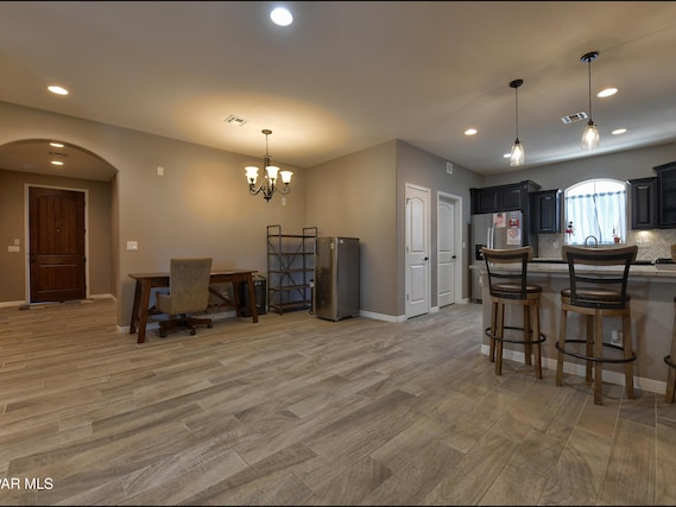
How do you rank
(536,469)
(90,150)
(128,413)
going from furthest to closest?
(90,150)
(128,413)
(536,469)

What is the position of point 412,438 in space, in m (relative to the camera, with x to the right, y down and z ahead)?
(0.44, 1.08, 1.83)

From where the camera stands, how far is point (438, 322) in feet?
15.2

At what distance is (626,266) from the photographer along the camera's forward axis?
2.13 meters

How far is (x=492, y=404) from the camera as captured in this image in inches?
85.9

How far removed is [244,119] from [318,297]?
2.73 meters

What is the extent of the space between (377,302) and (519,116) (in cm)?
313

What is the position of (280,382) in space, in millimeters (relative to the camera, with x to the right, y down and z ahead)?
(-459, 1056, 2604)

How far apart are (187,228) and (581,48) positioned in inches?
195

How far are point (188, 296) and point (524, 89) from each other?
441cm

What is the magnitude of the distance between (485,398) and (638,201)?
487 cm

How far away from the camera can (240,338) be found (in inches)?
154

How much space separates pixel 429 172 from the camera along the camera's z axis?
5310 millimetres

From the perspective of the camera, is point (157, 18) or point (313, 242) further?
point (313, 242)

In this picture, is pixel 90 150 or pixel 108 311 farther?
pixel 108 311

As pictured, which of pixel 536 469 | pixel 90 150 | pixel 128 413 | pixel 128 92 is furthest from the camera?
pixel 90 150

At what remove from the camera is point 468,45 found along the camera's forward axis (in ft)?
8.02

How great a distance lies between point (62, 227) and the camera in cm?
679

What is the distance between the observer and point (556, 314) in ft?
9.11

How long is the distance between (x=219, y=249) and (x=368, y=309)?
2571 millimetres

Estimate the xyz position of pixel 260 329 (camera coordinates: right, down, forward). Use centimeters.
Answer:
(-104, 103, 436)

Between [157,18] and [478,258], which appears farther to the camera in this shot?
[478,258]

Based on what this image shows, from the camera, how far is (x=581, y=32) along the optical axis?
2.26 meters
